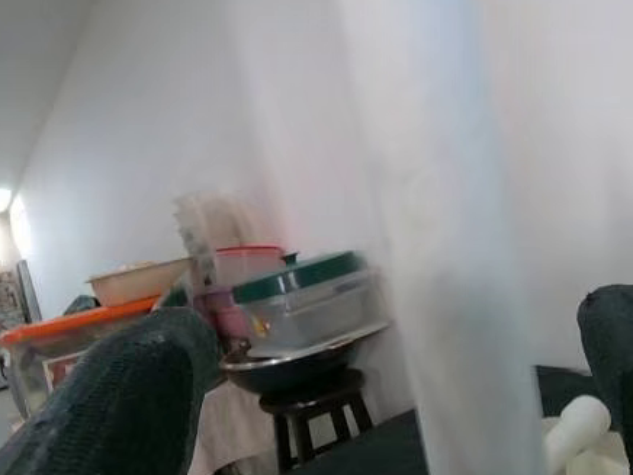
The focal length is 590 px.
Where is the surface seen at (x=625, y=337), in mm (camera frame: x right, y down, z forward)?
(44, 14, 81)

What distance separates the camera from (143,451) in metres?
0.072

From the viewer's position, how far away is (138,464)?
0.232 feet

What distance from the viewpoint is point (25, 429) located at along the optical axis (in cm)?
7.1

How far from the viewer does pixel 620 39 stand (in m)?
0.852

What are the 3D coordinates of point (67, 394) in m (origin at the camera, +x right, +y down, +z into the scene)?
(-0.030, 0.019, 0.073)

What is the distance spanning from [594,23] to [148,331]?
96.6 centimetres

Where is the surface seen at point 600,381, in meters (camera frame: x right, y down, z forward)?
(0.045, 0.023, 0.090)

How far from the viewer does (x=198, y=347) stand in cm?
9.1

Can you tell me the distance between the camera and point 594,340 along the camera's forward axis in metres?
0.091

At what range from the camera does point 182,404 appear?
82 mm

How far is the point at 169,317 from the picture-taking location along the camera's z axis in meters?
0.093

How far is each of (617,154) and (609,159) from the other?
0.015m

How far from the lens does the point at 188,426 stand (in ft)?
0.277
